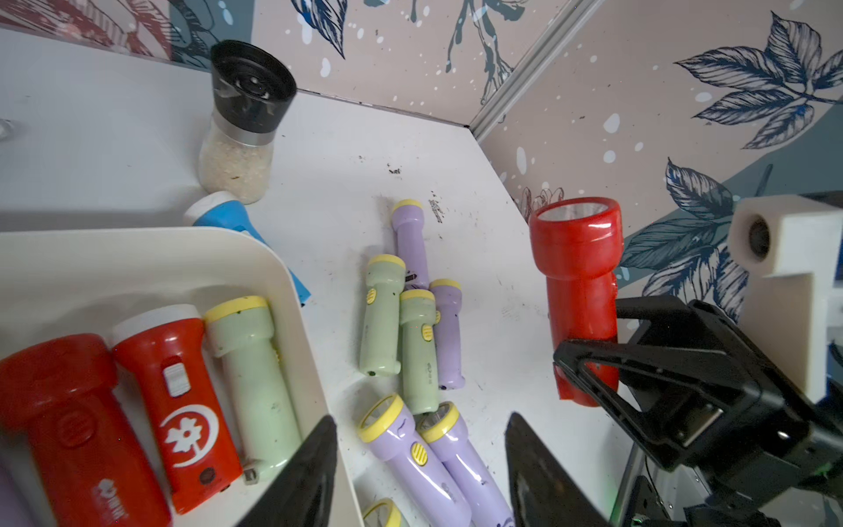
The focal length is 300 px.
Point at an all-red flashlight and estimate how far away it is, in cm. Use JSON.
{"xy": [575, 227], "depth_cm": 14.9}
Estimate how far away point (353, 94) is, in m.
0.553
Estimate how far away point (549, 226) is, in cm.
15.6
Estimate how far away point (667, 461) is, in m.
0.160
